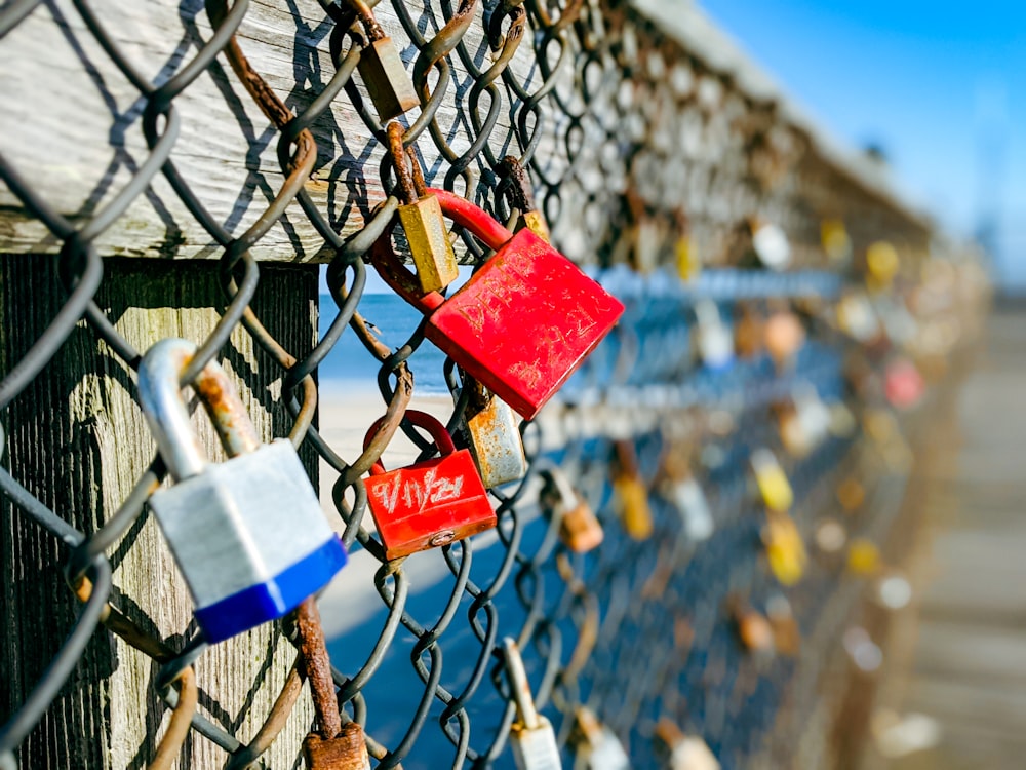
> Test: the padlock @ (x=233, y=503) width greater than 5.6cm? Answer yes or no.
no
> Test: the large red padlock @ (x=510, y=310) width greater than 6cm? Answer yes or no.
no
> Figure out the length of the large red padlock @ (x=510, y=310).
6.7cm
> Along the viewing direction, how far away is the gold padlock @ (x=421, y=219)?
35.6cm
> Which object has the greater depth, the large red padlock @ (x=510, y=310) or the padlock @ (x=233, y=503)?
the large red padlock
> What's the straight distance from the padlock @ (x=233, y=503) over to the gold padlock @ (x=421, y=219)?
10.4cm
